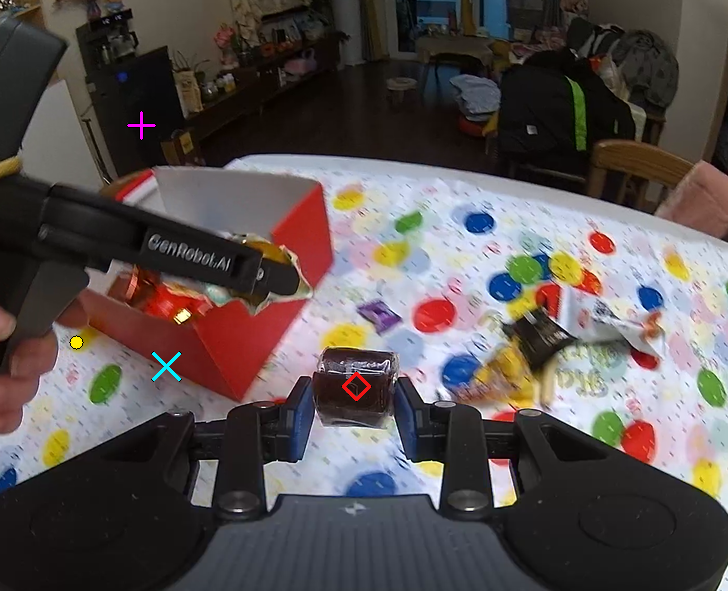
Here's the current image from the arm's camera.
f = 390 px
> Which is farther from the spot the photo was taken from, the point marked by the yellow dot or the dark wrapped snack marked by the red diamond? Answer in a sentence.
The more distant is the point marked by the yellow dot.
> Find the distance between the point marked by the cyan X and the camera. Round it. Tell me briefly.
Roughly 35 centimeters from the viewpoint.
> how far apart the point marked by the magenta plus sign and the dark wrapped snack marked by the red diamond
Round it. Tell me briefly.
~237 centimeters
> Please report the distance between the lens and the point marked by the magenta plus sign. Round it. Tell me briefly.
About 185 centimeters from the camera.
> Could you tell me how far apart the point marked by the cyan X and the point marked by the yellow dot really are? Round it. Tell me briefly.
~17 centimeters
